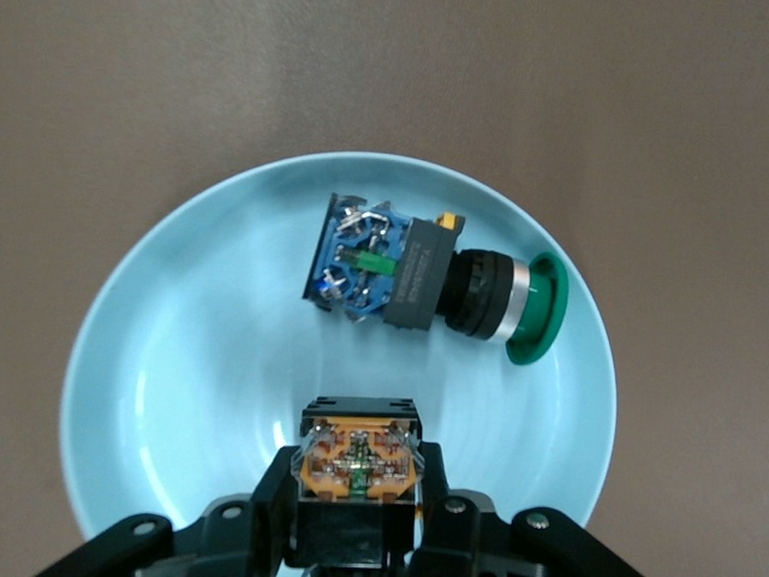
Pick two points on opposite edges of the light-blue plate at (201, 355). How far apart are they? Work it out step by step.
Physical span ≈ 17.2 cm
Opposite edges: (73, 348), (605, 334)
Span in pixels = √((605 - 73)² + (348 - 334)²) = 532 px
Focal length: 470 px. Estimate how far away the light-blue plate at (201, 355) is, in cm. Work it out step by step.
Depth = focal length · physical span / span in pixels = 470 · 17.2 / 532 = 15.2 cm
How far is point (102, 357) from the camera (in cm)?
14.9
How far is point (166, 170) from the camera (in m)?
0.16
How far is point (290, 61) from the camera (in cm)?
15.6
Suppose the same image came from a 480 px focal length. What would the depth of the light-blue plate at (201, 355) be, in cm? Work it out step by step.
Depth = focal length · physical span / span in pixels = 480 · 17.2 / 532 = 15.5 cm
